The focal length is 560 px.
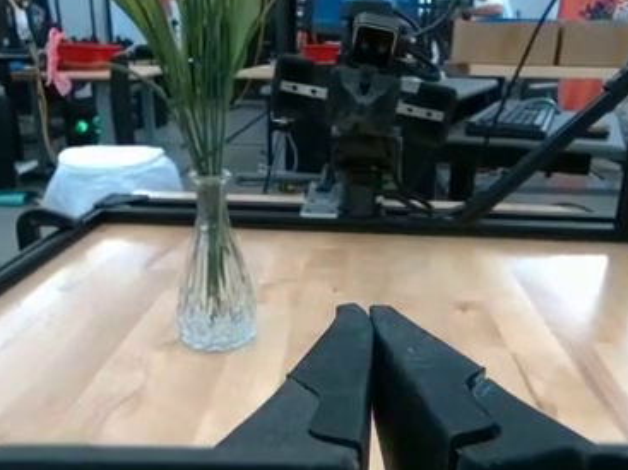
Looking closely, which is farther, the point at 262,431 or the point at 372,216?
the point at 372,216

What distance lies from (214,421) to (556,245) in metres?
0.528

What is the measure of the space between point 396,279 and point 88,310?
0.316m

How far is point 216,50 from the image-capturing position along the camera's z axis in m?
0.393

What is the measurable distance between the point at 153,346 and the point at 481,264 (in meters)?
0.388

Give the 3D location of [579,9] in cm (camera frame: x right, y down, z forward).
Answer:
(133.0, -113.2, 277.5)

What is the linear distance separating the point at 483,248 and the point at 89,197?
2.073m

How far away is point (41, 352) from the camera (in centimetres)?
45.3

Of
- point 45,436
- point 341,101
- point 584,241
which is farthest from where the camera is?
point 584,241

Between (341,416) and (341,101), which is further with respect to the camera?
(341,101)

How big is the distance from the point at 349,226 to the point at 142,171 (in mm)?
1850

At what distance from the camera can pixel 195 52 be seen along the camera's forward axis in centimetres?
38.7

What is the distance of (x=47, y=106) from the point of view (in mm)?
4480

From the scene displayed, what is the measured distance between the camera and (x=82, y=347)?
1.519ft

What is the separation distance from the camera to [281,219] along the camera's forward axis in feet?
2.504

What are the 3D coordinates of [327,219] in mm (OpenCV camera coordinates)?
(19, -20, 755)

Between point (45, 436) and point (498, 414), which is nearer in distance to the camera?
point (498, 414)

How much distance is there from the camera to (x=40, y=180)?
4117mm

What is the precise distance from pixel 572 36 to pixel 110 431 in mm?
2548

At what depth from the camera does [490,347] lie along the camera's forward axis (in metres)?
0.473

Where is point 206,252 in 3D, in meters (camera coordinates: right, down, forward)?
(-0.087, 0.014, 0.447)

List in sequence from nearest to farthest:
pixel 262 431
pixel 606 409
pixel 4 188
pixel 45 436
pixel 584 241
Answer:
pixel 262 431 → pixel 45 436 → pixel 606 409 → pixel 584 241 → pixel 4 188

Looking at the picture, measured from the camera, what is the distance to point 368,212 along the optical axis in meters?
0.759
